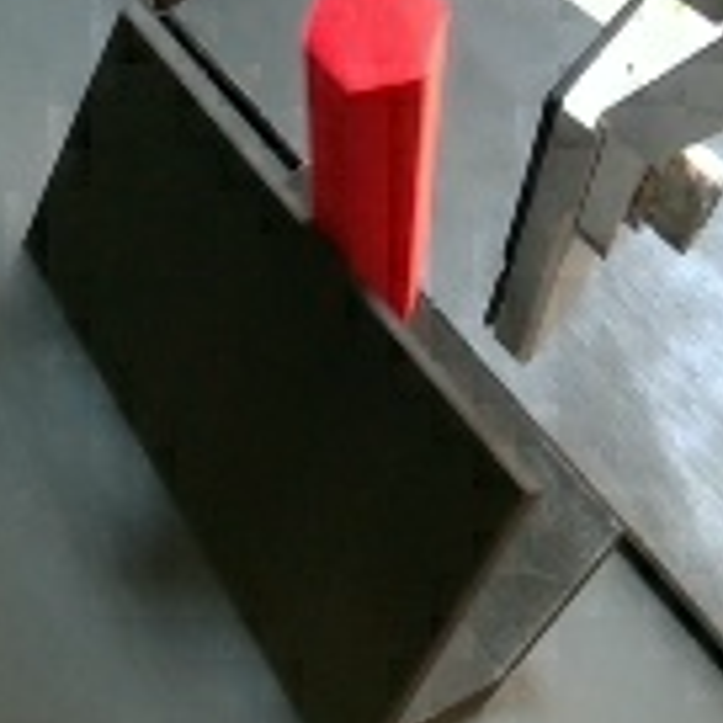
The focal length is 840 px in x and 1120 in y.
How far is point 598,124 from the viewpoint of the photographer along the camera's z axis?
0.101 meters

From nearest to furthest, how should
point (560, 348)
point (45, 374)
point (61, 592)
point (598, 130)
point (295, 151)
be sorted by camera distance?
point (598, 130) → point (61, 592) → point (45, 374) → point (560, 348) → point (295, 151)

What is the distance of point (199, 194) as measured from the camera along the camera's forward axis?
0.163m

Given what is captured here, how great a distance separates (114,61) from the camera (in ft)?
0.587

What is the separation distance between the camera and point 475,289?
0.401 meters

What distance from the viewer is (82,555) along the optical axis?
0.134m

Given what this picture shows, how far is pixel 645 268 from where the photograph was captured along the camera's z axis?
1.339 feet

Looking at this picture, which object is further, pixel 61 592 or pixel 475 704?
pixel 475 704

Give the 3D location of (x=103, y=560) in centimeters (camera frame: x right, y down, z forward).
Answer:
(-4.3, 2.5, 13.6)

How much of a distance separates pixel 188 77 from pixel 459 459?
0.086 metres

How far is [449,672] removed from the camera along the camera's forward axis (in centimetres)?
17.2

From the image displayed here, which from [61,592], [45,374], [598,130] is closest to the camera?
[598,130]

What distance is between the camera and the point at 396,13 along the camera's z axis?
0.128 metres

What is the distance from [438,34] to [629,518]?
0.255m

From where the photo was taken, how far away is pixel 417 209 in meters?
0.146

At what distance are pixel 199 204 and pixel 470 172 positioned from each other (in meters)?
0.292

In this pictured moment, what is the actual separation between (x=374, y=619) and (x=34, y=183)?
5.46 inches

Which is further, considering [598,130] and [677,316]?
[677,316]

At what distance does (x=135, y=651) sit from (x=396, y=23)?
3.27 inches

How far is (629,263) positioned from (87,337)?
30.0 cm

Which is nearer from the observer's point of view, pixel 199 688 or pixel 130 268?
pixel 199 688

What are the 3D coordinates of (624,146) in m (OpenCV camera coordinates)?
(0.031, -0.019, 0.101)

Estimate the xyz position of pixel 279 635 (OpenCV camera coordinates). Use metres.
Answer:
(-0.015, 0.036, 0.148)
